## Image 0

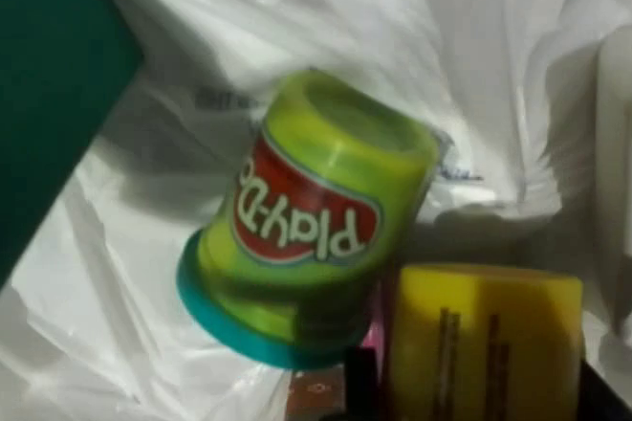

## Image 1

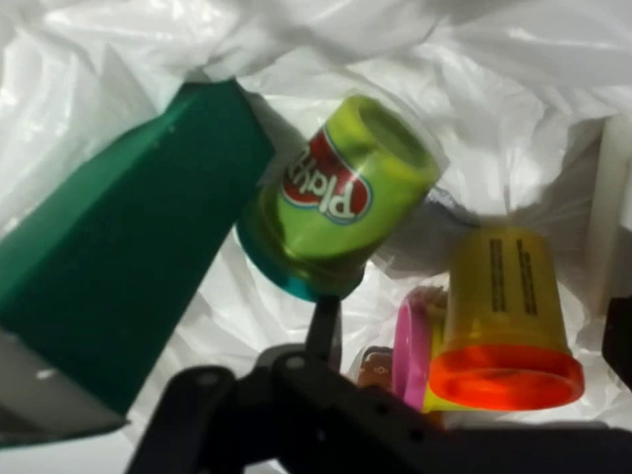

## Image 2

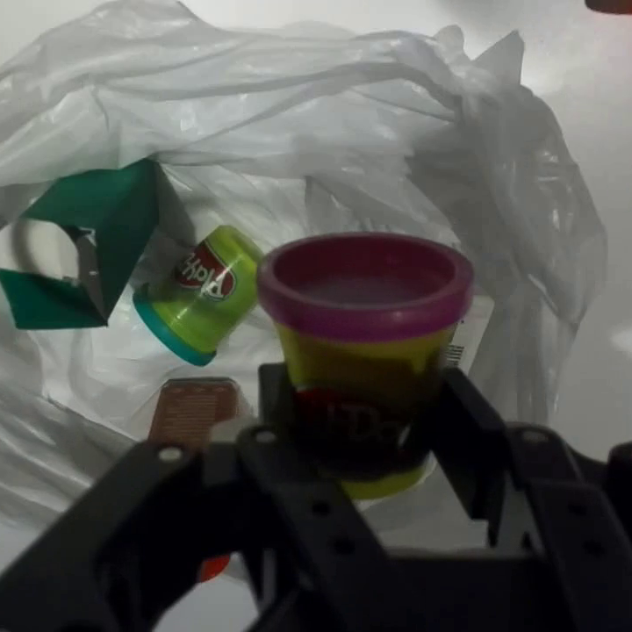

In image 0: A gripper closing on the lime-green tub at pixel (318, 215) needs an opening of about 3.8 centimetres.
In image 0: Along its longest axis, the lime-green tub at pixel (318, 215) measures 6.4 centimetres.
